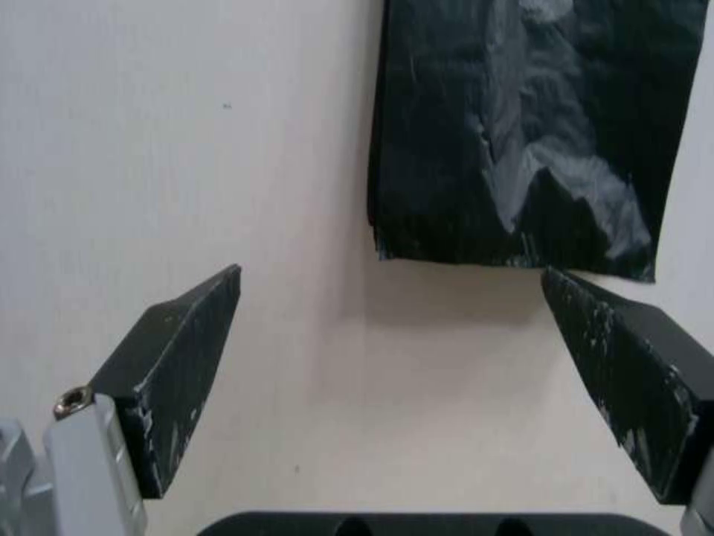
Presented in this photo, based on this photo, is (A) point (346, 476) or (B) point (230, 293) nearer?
(B) point (230, 293)

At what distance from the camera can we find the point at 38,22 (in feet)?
1.128

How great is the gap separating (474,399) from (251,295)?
0.290m

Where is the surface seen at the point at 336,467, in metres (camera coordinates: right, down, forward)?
(-0.027, 0.189, 0.463)

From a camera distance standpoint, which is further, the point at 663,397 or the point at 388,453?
the point at 388,453

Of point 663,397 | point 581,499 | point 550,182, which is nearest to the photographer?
point 663,397

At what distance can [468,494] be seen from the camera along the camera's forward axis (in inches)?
19.24

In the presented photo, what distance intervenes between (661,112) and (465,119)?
200 mm

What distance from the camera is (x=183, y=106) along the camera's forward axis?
0.366 meters

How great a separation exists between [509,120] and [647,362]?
0.293m

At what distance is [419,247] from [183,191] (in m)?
0.249

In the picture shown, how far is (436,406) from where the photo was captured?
45.9 centimetres

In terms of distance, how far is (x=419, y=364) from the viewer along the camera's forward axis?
44.5 centimetres

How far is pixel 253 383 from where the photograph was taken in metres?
0.431

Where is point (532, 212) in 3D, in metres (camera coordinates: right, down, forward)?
(0.162, -0.039, 0.336)

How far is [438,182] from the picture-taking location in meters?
0.336

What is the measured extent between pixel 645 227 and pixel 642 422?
37.4 centimetres

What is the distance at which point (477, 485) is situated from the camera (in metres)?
0.488

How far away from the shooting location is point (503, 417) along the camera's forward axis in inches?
18.53

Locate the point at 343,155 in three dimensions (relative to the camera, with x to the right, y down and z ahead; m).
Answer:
(-0.014, -0.091, 0.388)

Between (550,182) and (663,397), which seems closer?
(663,397)

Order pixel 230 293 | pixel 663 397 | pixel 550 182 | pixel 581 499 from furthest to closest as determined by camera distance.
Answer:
pixel 581 499 > pixel 550 182 > pixel 230 293 > pixel 663 397

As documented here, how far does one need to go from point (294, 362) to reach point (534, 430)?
32.2 cm
